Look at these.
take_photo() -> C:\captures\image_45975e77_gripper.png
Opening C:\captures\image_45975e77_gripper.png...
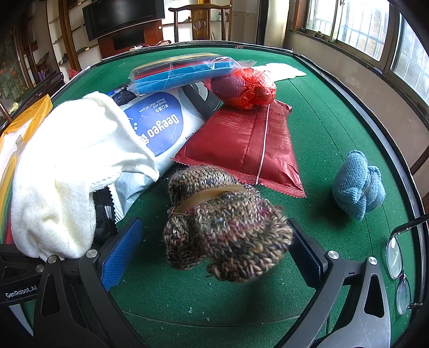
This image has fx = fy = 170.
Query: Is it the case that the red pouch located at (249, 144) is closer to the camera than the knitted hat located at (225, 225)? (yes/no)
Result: No.
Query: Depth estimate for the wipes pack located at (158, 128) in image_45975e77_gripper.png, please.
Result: The image puts the wipes pack located at (158, 128) in image_45975e77_gripper.png at a depth of 4.7 inches.
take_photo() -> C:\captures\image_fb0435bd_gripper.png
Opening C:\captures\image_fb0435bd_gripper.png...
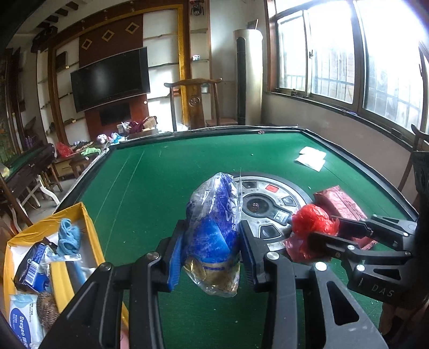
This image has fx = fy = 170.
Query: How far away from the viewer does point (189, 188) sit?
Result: Relative to the camera, point (189, 188) sits at a depth of 13.2 inches.
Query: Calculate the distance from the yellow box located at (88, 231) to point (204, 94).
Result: Measured point to point, the yellow box located at (88, 231) and point (204, 94) are 89.1 inches apart.
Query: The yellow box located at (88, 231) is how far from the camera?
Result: The estimated depth of the yellow box located at (88, 231) from the camera is 7.1 inches.
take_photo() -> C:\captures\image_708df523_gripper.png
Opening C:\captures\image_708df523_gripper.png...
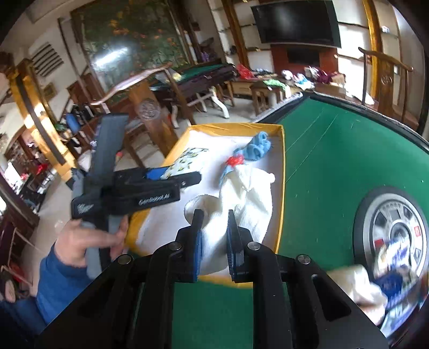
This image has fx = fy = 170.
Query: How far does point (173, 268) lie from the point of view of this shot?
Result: Point (173, 268) appears at a camera distance of 2.7 inches.
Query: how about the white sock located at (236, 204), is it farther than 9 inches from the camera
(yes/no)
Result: No.
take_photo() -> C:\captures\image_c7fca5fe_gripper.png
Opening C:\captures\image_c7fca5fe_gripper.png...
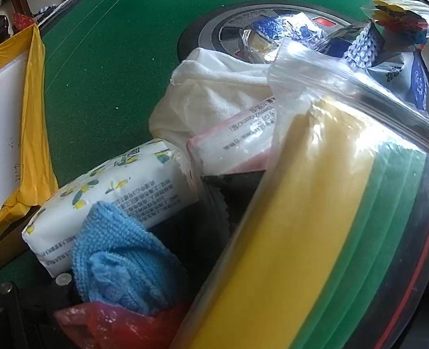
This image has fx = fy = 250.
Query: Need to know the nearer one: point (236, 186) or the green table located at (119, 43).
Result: Depth-wise, of point (236, 186) and the green table located at (119, 43), the nearer is point (236, 186).
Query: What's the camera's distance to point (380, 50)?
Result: The z-distance from the camera to point (380, 50) is 4.7 inches.
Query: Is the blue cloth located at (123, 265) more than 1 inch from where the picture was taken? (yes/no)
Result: Yes.
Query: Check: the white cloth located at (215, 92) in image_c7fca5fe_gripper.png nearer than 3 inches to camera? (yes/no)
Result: No.
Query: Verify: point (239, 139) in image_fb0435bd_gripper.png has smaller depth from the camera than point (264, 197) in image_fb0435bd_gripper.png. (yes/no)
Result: No.
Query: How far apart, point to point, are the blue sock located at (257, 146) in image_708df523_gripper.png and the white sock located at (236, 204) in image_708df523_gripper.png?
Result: The blue sock located at (257, 146) in image_708df523_gripper.png and the white sock located at (236, 204) in image_708df523_gripper.png sit about 7.9 inches from each other.
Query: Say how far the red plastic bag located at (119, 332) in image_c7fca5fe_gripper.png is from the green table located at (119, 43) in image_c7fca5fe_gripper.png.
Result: The estimated distance from the green table located at (119, 43) in image_c7fca5fe_gripper.png to the red plastic bag located at (119, 332) in image_c7fca5fe_gripper.png is 11.4 inches.
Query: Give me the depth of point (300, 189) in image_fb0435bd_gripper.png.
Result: Seen from the camera, point (300, 189) in image_fb0435bd_gripper.png lies at a depth of 12.5 inches.
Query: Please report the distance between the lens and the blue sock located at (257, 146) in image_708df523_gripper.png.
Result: The blue sock located at (257, 146) in image_708df523_gripper.png sits 11.9 inches from the camera.
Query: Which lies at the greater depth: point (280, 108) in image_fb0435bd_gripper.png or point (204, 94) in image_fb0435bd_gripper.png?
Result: Comparing point (280, 108) in image_fb0435bd_gripper.png with point (204, 94) in image_fb0435bd_gripper.png, the object at greater depth is point (204, 94) in image_fb0435bd_gripper.png.
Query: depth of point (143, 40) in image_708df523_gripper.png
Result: The estimated depth of point (143, 40) in image_708df523_gripper.png from the camera is 78.0 inches.
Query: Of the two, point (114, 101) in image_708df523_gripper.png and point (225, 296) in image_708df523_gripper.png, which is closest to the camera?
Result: Depth-wise, of point (114, 101) in image_708df523_gripper.png and point (225, 296) in image_708df523_gripper.png, the nearer is point (225, 296) in image_708df523_gripper.png.
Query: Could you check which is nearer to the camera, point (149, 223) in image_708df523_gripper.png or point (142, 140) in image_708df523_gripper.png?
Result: Of point (142, 140) in image_708df523_gripper.png and point (149, 223) in image_708df523_gripper.png, the one nearer the lens is point (149, 223) in image_708df523_gripper.png.
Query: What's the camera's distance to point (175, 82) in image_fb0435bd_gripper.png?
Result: The estimated depth of point (175, 82) in image_fb0435bd_gripper.png from the camera is 44.3 inches.
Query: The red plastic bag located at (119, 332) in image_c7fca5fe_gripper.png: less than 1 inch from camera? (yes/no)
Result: No.
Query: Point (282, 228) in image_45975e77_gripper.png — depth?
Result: Looking through the camera, point (282, 228) in image_45975e77_gripper.png is about 2.6 inches away.
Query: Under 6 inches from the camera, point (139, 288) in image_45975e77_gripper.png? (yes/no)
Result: Yes.
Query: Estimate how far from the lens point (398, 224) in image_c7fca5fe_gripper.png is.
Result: Point (398, 224) in image_c7fca5fe_gripper.png appears at a camera distance of 1.7 inches.
